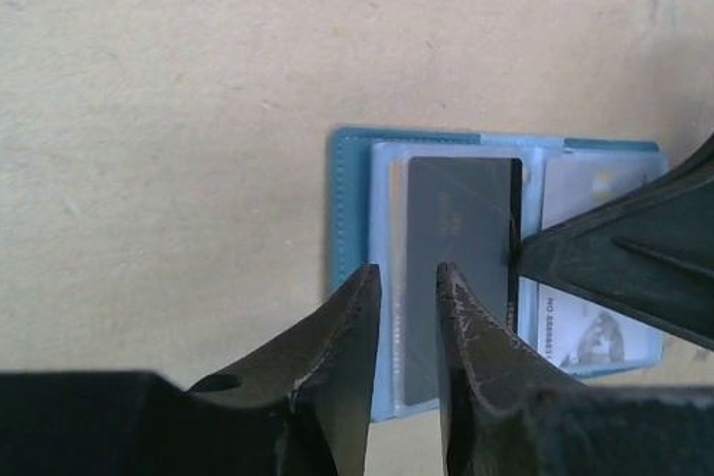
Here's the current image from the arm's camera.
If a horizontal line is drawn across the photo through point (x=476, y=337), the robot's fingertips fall above it.
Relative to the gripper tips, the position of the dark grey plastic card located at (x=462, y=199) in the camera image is higher.
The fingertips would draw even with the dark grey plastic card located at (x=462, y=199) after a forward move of 5 cm.
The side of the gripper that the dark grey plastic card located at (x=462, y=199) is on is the right.
